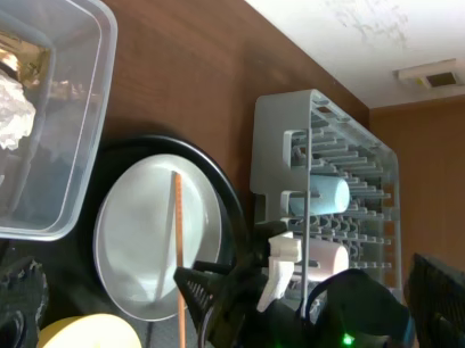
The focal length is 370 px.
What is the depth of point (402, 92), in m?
0.973
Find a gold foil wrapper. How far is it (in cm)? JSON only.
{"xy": [26, 57], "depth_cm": 31.8}
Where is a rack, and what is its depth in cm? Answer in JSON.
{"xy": [308, 127], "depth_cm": 57.0}
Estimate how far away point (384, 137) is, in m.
1.076
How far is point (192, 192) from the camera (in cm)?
48.9
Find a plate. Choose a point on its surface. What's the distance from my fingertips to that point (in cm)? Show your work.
Where the fingertips would meet: pixel (225, 274), depth ≈ 9.5 cm
Plate: pixel (135, 222), depth ≈ 42.0 cm
Ahead = object depth - fingertip depth = 42.0 - 9.5 = 32.5 cm
Right of the fingertips ≈ -10.5 cm
Down from the fingertips ≈ 5.5 cm
Straight-line distance = √(ahead² + right² + down²) = √(32.5² + (-10.5)² + 5.5²) = 34.6 cm
